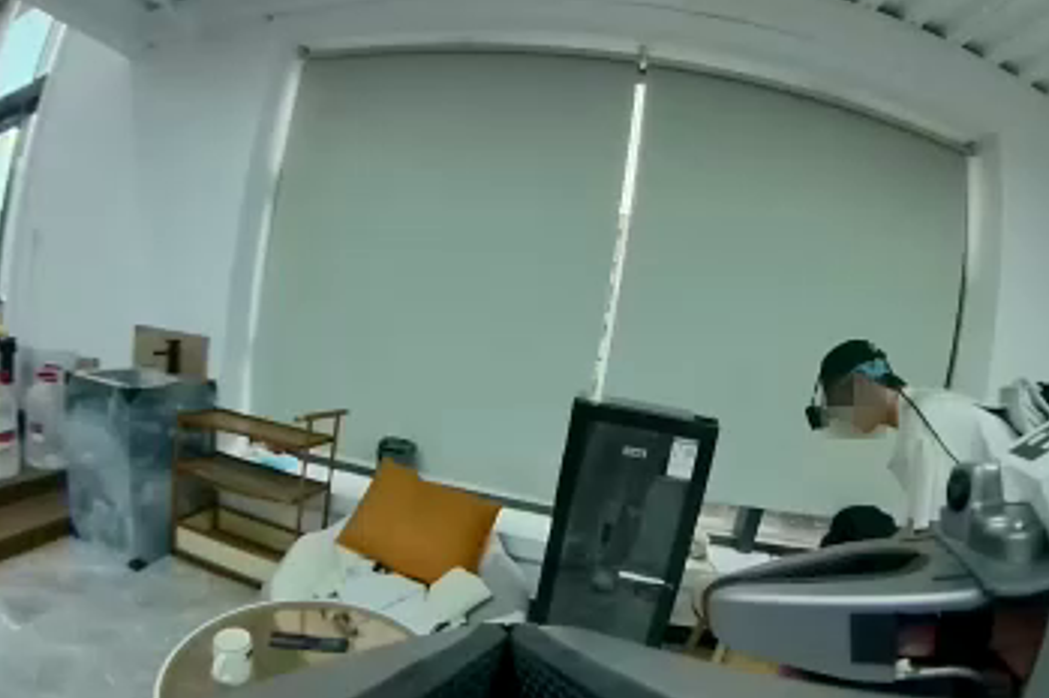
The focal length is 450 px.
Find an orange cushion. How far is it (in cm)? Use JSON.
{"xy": [419, 531], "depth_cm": 169.1}
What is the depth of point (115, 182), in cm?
207.5
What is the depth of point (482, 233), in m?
1.948
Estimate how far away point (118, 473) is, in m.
1.597
